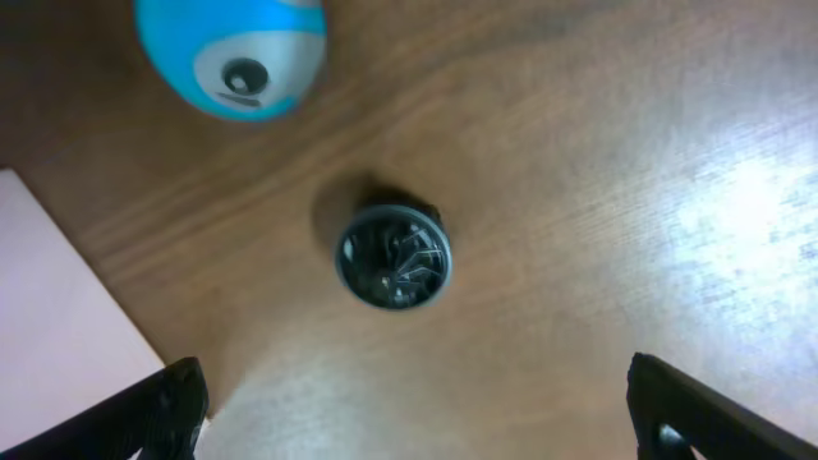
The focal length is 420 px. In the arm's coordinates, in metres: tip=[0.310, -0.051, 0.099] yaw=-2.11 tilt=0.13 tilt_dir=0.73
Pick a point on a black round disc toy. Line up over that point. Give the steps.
Black round disc toy: pixel (393, 253)
Where the gripper would land: (432, 232)
Offset right in the picture ≈ -0.016 m
Offset up in the picture ≈ -0.010 m
Picture right, in the arm's axes = (cos(yaw), sin(yaw)) = (cos(-2.11), sin(-2.11)) = (-0.513, -0.858)
Picture up, in the arm's axes = (-sin(yaw), cos(yaw)) = (0.858, -0.513)
Move = offset right × picture right + offset up × picture up = -0.016 × (-0.513, -0.858) + (-0.010) × (0.858, -0.513) = (0.000, 0.019) m
Target = tip + move = (0.310, -0.051) + (0.000, 0.019) = (0.310, -0.032) m
Distance to move = √(0.000² + 0.019²) = 0.019 m
Lined up before moving (within 0.02 m)? 0.019 < 0.02, so yes
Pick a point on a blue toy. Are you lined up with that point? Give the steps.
Blue toy: pixel (237, 50)
Where the gripper would land: (432, 232)
Offset right in the picture ≈ -0.058 m
Offset up in the picture ≈ 0.070 m
Picture right, in the arm's axes = (cos(yaw), sin(yaw)) = (cos(-2.11), sin(-2.11)) = (-0.513, -0.858)
Picture up, in the arm's axes = (-sin(yaw), cos(yaw)) = (0.858, -0.513)
Move = offset right × picture right + offset up × picture up = -0.058 × (-0.513, -0.858) + 0.070 × (0.858, -0.513) = (0.090, 0.014) m
Target = tip + move = (0.310, -0.051) + (0.090, 0.014) = (0.400, -0.037) m
Distance to move = √(0.090² + 0.014²) = 0.091 m
Lined up (within 0.02 m)? 0.091 ≥ 0.02, so no
